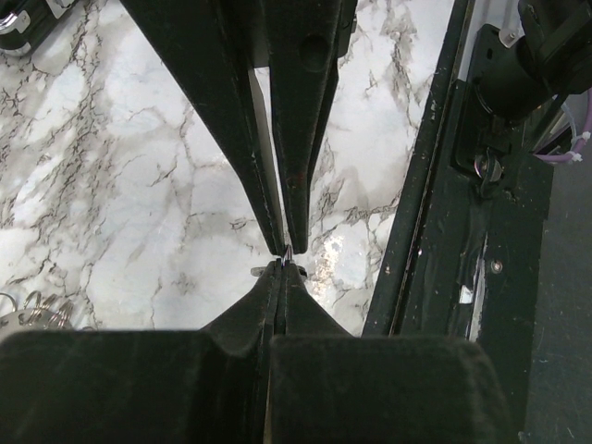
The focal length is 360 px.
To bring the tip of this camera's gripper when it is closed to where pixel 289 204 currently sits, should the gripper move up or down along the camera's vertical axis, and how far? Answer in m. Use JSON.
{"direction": "up", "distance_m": 0.026}

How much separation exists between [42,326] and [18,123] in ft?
0.503

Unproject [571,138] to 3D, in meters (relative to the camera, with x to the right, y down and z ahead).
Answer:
(0.304, -0.098, 0.400)

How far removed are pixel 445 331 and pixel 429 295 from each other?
0.032m

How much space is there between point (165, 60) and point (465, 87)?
0.382m

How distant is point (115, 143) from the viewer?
28.3 centimetres

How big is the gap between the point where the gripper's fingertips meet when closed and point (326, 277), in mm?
148

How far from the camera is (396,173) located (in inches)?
13.23

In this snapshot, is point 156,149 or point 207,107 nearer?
point 207,107

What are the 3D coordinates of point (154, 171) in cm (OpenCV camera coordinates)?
(-11.3, -4.3, 28.4)

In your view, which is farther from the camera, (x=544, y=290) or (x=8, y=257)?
(x=544, y=290)

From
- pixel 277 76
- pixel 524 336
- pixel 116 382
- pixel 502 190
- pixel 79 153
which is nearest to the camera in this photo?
pixel 116 382

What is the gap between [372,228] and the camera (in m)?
0.314

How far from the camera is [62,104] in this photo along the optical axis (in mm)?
282

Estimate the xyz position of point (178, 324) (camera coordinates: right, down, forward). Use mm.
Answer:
(-86, 70, 257)

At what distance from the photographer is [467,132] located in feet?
1.184

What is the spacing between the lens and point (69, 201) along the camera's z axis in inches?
10.36

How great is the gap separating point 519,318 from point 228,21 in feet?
1.120

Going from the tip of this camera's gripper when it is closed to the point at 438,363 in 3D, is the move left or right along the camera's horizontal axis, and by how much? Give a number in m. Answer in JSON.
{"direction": "right", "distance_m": 0.019}

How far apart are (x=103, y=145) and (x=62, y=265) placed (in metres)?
0.096

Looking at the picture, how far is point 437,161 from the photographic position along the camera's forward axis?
0.353 m

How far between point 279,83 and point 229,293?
202 mm

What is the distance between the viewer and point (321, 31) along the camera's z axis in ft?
0.279

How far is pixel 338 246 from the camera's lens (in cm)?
30.2

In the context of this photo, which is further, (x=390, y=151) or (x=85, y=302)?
(x=390, y=151)

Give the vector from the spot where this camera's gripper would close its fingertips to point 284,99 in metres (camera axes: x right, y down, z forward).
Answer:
(0.003, -0.053, -0.051)

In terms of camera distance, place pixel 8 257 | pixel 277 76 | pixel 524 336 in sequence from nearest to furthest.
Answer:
pixel 277 76 < pixel 8 257 < pixel 524 336
